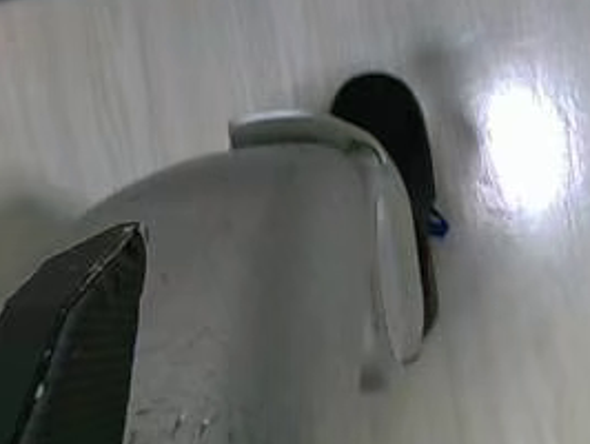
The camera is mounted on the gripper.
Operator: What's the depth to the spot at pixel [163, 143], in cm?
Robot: The camera sees the spot at pixel [163, 143] at a depth of 67.9 centimetres.
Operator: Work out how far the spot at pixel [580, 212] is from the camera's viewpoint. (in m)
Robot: The spot at pixel [580, 212] has a depth from the camera of 0.639 metres.
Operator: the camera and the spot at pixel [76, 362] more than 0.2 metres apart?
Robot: no
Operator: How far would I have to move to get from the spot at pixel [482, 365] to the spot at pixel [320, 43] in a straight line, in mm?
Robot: The straight-line distance between the spot at pixel [482, 365] and the spot at pixel [320, 43] is 264 millimetres.
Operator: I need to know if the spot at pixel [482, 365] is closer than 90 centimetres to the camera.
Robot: yes
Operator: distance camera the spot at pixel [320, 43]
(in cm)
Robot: Seen from the camera, the spot at pixel [320, 43] lies at a depth of 64.7 centimetres.
